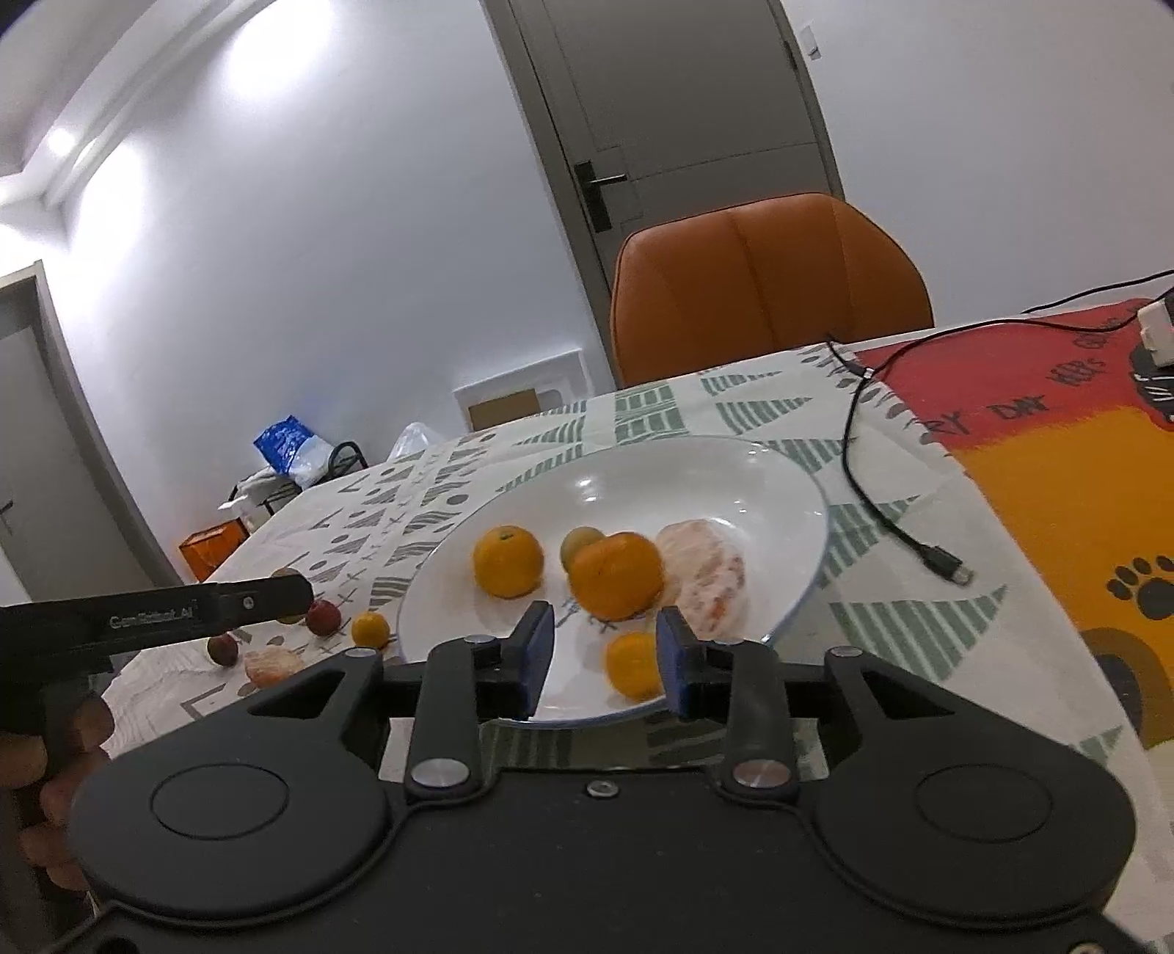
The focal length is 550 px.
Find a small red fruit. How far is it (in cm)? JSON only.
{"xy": [323, 617], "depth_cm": 32.8}
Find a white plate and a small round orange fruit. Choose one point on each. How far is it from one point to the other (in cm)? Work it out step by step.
White plate: pixel (756, 492), depth ≈ 27.6 cm
Small round orange fruit: pixel (507, 558), depth ≈ 28.5 cm
Gap across the image ≈ 13.4 cm
Depth gap = 28.5 - 27.6 = 0.9 cm
Distance = √(gap across the image² + depth gap²) = √(13.4² + 0.9²) = 13.4 cm
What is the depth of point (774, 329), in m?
0.791
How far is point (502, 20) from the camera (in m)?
1.278
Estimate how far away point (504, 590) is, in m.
0.289
